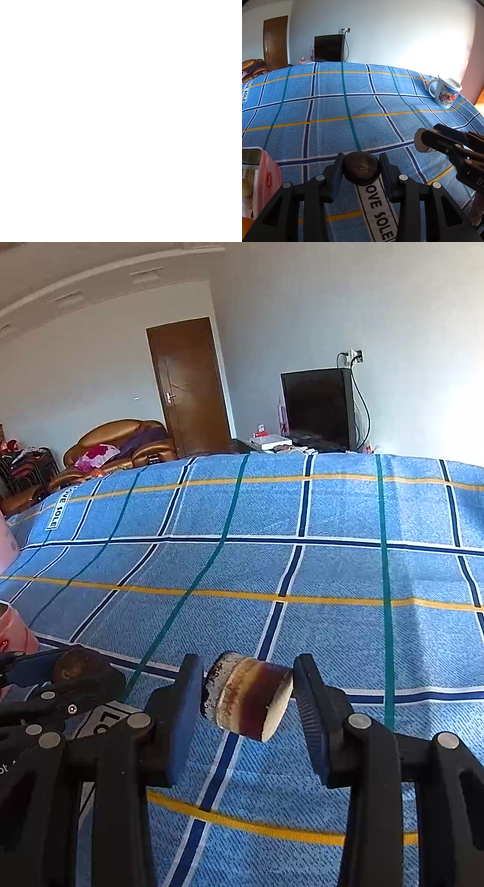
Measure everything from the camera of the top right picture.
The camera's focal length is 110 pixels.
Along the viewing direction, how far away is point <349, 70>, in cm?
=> about 29.8 centimetres
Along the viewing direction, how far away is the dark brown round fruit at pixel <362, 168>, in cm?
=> about 9.7 centimetres
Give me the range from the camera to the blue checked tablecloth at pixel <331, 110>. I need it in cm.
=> about 22.3 centimetres
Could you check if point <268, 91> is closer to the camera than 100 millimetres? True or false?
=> false
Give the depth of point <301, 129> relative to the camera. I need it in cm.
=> about 17.3 centimetres
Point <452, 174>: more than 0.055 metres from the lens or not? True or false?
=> true
